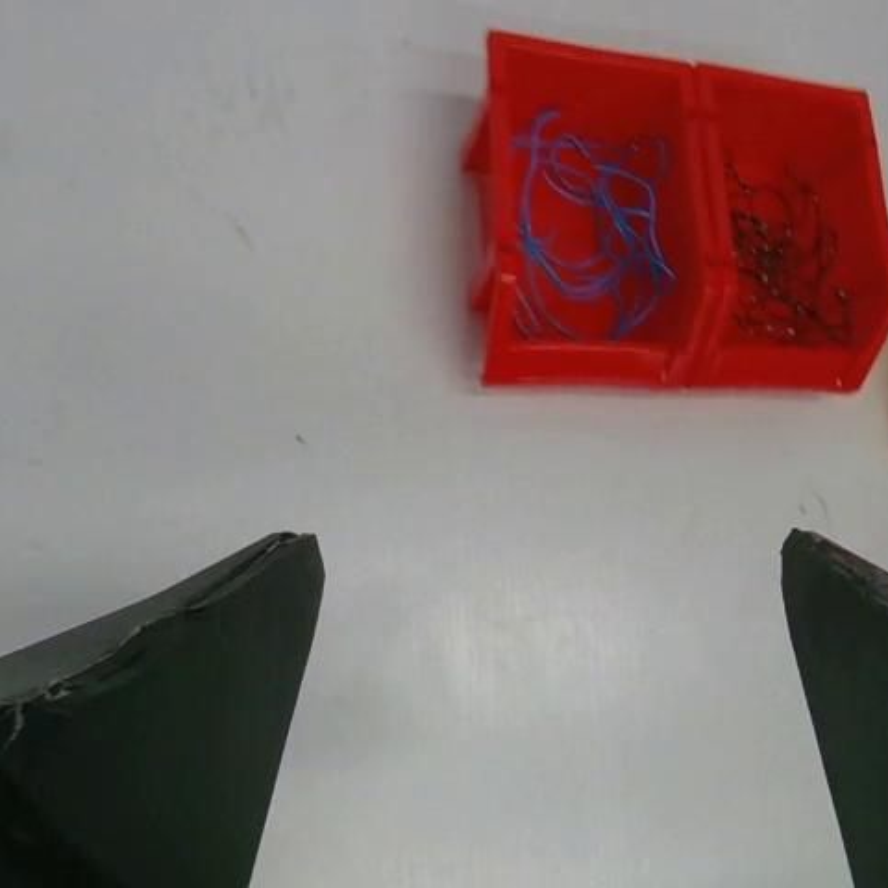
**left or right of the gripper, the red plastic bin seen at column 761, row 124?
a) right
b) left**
a)

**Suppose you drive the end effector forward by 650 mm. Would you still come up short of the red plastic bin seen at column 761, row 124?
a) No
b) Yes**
a)

